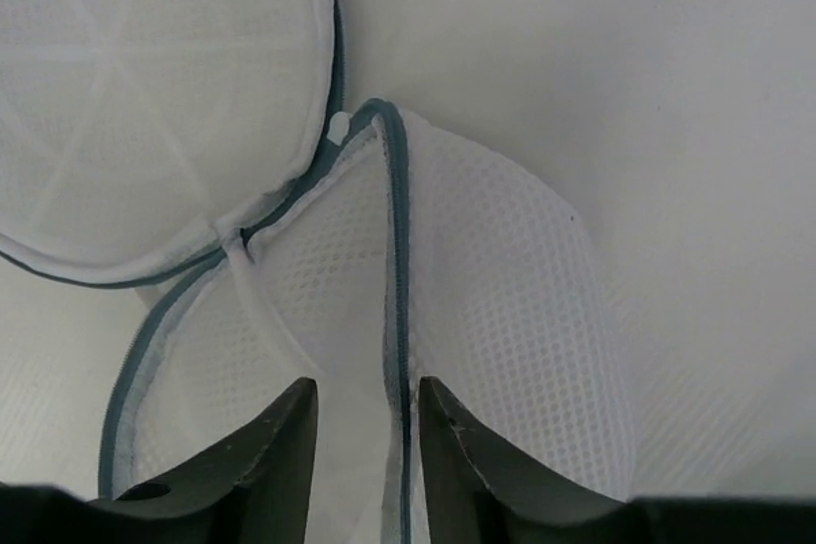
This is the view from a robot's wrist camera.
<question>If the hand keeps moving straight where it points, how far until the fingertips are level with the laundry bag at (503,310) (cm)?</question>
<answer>About 3.5 centimetres</answer>
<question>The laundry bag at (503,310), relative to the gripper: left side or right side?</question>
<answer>Right</answer>
